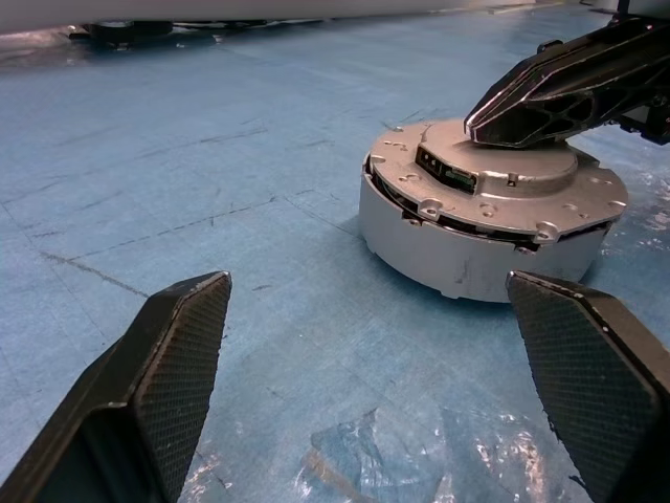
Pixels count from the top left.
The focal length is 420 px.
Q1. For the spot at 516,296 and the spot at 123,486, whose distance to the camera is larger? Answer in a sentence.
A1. I think the spot at 516,296.

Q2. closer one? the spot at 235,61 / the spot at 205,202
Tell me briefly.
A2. The spot at 205,202, it seems.

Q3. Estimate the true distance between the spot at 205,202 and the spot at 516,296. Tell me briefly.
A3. Looks like 15.5 cm.

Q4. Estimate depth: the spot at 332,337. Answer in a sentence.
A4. I'd estimate 13.6 cm.

